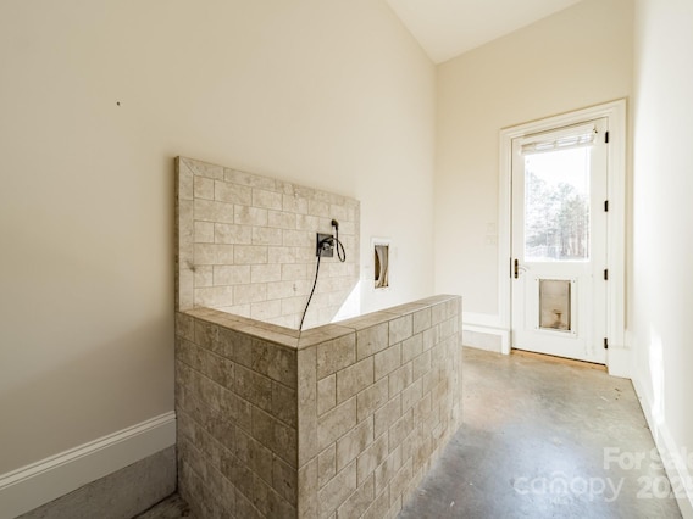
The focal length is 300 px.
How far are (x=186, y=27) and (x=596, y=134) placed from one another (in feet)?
11.3

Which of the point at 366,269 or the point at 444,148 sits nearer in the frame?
the point at 366,269

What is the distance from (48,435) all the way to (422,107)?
13.1 feet

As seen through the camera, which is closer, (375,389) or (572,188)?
(375,389)

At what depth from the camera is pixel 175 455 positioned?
1.38m

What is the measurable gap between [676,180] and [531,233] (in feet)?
5.80

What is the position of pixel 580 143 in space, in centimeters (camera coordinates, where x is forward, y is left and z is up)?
(294, -224, 112)

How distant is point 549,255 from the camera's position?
3128mm

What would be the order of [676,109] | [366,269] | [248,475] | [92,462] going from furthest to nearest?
1. [366,269]
2. [676,109]
3. [92,462]
4. [248,475]

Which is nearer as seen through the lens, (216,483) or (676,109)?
(216,483)

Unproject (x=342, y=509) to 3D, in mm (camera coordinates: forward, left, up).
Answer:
(961, 16, -806)

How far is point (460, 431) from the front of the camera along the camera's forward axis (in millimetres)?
1852

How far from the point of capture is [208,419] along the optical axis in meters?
1.18

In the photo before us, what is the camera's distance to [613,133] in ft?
9.16

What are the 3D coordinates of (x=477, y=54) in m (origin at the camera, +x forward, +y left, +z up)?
(3.54, -1.52, 2.39)

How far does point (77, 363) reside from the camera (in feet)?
3.76

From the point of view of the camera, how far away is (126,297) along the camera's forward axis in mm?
1268

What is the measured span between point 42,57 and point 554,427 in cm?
311

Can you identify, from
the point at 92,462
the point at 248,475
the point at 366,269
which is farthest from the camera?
the point at 366,269

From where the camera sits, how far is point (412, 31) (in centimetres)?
328

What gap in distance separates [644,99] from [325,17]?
236 cm

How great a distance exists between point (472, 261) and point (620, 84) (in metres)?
2.04

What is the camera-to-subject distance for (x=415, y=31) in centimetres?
328
